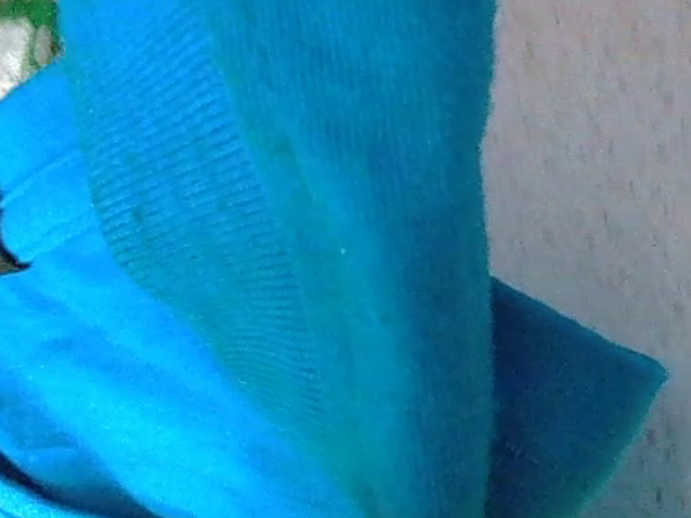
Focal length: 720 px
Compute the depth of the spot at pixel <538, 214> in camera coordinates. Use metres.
Maybe 0.253 m.

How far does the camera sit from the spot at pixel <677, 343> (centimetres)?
Roughly 21.3 cm.

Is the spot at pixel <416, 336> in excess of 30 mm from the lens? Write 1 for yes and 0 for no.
1

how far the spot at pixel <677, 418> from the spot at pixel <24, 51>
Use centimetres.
approx 41.5 cm

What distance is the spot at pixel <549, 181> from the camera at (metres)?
Roughly 0.254 m.

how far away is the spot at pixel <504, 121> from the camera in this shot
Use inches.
Approximately 10.7 in.

